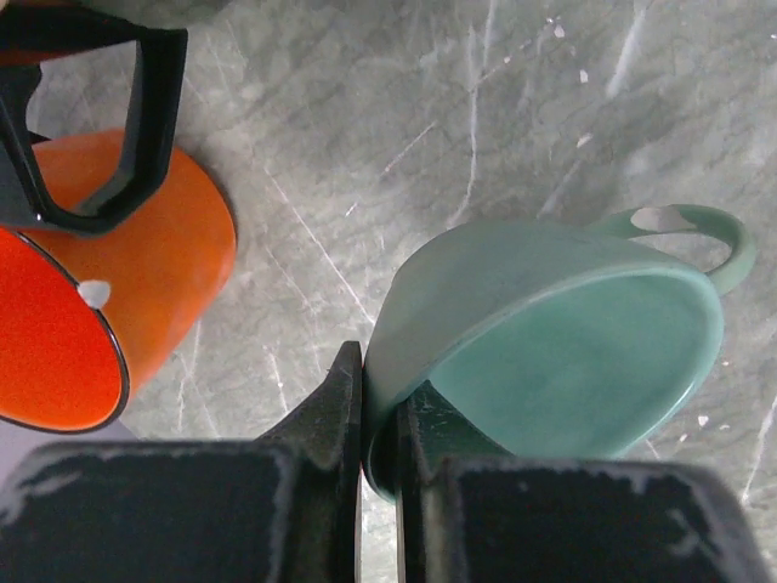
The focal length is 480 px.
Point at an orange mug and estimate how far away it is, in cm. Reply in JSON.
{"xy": [95, 310], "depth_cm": 12.8}
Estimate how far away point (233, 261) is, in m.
0.21
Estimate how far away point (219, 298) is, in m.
0.23
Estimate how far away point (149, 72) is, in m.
0.13
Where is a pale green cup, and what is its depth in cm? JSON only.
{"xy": [567, 339], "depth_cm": 15.0}
